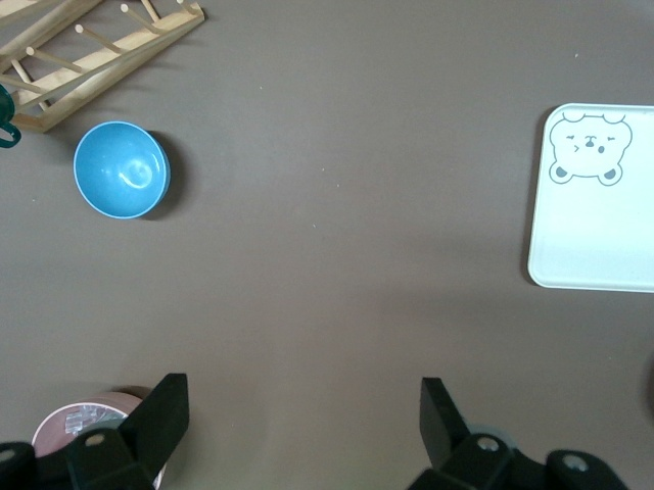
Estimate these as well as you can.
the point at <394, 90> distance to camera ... 57.2 centimeters
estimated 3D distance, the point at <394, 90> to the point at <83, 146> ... 44.9 centimeters
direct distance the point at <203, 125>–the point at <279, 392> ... 43.9 centimeters
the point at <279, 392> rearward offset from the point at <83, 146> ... 9.9 centimeters
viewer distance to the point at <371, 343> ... 63.0 centimeters
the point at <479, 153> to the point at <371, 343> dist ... 33.3 centimeters
